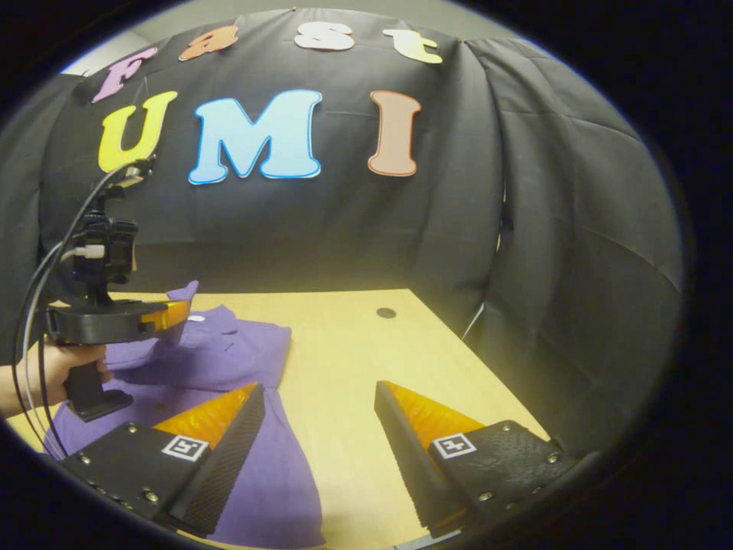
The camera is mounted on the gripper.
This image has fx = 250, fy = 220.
depth from camera for the black cloth wall located at x=303, y=228
602 millimetres
What's nearer the camera in this picture, pixel x=349, y=428 or pixel x=193, y=153?
pixel x=349, y=428
How far away does pixel x=443, y=127 sit from the point where this was shot?
585 millimetres
How far back from the lens is pixel x=140, y=393?
212 millimetres
how far pixel x=325, y=277 from the black cloth wall located at x=303, y=228
172 millimetres
So how far away from us is pixel x=175, y=243 in this picture?
511 millimetres
Depth order question: does pixel x=490, y=399 come after pixel x=325, y=277 going away from the camera? (yes/no)
no
